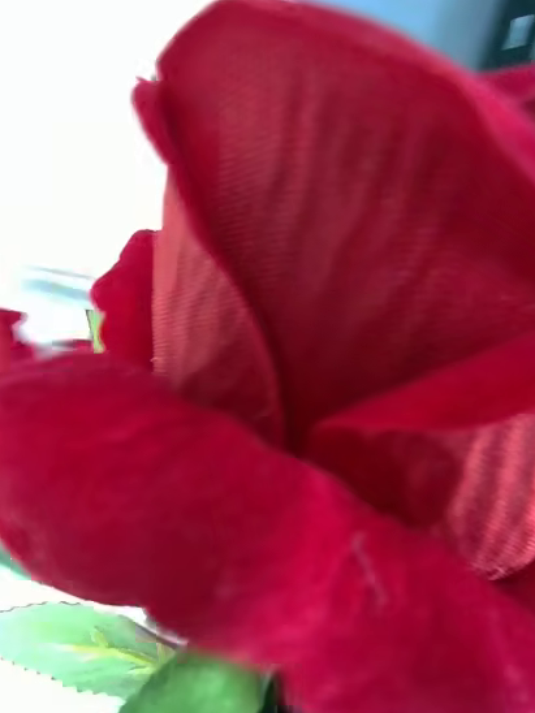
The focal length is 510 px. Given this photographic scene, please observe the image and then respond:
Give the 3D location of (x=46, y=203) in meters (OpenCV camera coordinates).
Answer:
(-0.118, -0.082, 0.277)

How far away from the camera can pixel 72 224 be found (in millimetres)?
285

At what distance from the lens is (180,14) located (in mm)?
297

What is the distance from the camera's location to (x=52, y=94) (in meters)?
0.272

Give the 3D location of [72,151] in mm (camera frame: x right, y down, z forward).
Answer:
(-106, -111, 281)

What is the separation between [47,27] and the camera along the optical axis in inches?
10.46

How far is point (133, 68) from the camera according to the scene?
0.952 feet

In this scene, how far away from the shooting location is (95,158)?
11.34 inches

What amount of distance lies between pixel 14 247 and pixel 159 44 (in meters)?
0.141

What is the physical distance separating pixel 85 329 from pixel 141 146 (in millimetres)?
111

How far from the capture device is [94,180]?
0.289 metres

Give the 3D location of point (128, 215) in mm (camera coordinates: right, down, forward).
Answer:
(-81, -82, 300)

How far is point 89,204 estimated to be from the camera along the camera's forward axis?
0.289m

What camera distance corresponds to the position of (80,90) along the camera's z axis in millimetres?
278
